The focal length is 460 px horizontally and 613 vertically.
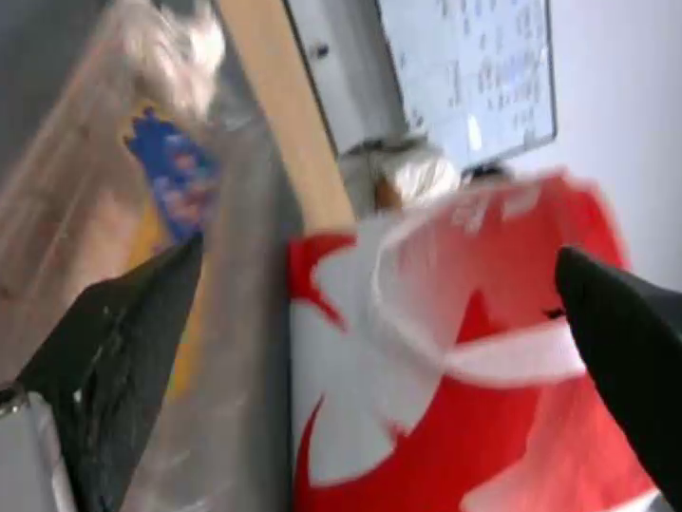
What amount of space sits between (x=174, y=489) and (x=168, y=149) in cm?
15.4

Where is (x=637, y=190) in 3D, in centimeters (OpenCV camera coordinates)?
(212.6, -35.1, 327.9)

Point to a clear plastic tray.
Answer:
(67, 241)

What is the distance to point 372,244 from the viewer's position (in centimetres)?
42.1

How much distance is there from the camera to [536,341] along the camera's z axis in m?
0.276

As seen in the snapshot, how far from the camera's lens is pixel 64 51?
235mm

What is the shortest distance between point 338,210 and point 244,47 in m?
0.317

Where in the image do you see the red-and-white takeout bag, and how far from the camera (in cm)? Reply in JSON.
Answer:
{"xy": [475, 373], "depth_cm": 28.4}

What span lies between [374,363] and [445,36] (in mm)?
2823

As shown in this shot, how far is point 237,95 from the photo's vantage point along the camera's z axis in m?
0.453

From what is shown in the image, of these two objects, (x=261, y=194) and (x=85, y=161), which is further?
(x=261, y=194)

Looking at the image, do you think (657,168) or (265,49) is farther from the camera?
(657,168)

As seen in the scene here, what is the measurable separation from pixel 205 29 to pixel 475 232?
8.66 inches

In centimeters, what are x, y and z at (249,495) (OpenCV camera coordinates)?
(-6.4, 12.6, 32.2)

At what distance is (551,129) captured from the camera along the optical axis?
3.156 m

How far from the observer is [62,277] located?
206mm

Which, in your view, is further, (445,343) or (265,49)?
(265,49)

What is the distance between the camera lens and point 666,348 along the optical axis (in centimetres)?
8.6

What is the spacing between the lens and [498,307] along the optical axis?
0.311 metres
